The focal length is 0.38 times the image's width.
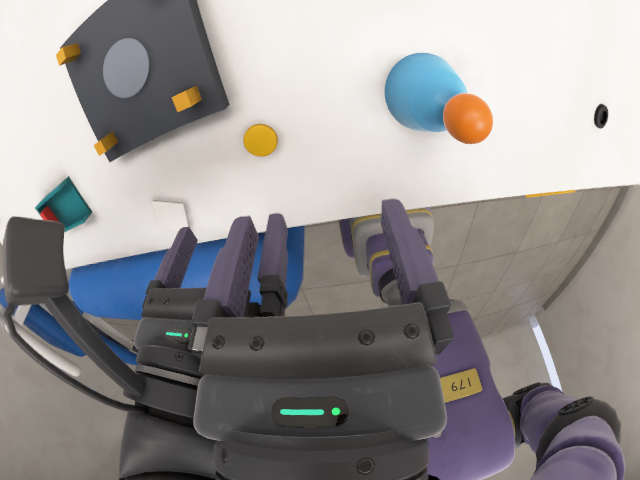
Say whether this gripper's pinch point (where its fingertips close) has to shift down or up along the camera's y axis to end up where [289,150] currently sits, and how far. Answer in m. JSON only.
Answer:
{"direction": "up", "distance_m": 0.077}

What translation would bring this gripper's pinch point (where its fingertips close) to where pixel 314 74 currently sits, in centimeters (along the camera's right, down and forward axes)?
(-0.3, -13.0, 4.6)

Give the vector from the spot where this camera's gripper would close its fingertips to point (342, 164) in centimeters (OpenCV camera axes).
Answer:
(2.5, -6.6, 11.1)

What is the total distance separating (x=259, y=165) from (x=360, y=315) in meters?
0.211

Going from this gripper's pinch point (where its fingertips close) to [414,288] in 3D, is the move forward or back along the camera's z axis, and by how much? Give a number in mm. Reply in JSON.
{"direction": "back", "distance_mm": 47}

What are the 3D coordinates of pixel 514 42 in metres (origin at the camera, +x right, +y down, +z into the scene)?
(0.193, -0.196, 0.129)

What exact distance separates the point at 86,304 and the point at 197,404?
0.575 m

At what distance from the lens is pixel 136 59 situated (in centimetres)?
12.7

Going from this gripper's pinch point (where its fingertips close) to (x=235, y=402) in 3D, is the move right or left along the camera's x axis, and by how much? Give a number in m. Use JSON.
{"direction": "left", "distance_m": 0.021}

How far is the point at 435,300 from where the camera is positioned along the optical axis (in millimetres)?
76

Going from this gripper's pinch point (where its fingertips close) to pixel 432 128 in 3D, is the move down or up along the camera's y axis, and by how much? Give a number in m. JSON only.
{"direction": "up", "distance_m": 0.081}

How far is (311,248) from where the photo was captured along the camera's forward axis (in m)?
1.468

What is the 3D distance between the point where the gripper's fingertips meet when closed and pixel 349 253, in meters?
0.615

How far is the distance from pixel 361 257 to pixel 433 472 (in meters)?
0.489

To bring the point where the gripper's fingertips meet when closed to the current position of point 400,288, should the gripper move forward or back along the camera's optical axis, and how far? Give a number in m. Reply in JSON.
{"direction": "back", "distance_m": 0.032}

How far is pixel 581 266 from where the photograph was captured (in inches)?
68.08

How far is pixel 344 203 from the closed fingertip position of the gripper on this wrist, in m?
0.153

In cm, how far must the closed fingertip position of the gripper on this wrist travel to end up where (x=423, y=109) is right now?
12.4

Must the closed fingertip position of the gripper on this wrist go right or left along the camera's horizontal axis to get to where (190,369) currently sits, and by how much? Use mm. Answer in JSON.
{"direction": "left", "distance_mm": 52}

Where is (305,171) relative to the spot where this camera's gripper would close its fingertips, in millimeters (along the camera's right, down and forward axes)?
(-13, -60, 116)
